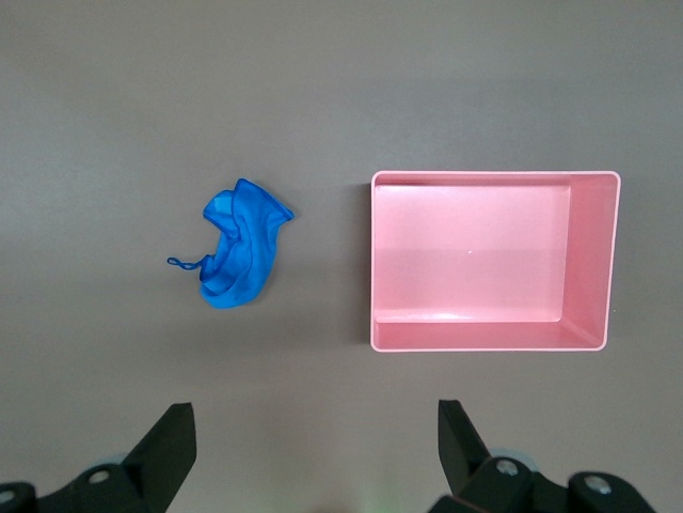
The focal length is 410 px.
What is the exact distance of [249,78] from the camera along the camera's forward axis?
1.994 ft

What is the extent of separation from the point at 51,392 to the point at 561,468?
0.863 metres

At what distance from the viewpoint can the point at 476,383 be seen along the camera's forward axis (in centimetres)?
66.9

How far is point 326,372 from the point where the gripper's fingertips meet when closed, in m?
0.522

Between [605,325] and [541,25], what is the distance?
436 millimetres

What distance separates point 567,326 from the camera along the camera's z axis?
63.1 cm

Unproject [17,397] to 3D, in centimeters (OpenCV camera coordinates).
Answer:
(-54.3, 23.1, 68.1)

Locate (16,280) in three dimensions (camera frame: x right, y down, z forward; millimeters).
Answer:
(-523, 36, 653)

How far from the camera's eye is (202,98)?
612 mm

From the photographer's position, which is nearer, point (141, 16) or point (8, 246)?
point (141, 16)

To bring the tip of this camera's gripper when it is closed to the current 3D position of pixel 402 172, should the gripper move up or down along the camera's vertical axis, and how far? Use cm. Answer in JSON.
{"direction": "up", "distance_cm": 16.9}

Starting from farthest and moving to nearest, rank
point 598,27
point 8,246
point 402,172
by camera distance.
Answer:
point 8,246 > point 598,27 > point 402,172

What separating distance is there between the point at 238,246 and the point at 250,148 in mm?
149

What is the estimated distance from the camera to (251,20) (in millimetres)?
596

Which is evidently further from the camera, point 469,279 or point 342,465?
point 342,465

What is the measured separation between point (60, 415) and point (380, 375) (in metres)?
0.539

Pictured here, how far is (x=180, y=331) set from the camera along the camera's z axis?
0.664 metres

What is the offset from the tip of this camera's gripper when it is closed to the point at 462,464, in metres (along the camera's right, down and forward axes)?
(0.045, -0.001, -0.046)

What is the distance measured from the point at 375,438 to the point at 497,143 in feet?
1.671

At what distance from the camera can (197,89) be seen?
61.0cm

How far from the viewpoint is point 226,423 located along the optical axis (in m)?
0.684

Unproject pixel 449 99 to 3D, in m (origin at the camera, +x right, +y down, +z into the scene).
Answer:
(0.157, -0.234, 0.609)

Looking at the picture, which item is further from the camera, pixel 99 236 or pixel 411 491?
pixel 411 491

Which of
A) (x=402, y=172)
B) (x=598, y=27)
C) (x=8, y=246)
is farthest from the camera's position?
(x=8, y=246)

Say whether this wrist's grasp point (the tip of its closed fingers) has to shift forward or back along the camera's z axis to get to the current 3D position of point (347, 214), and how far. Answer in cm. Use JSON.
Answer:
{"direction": "forward", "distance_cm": 47.1}

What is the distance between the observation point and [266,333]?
663 mm

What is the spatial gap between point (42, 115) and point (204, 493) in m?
0.660
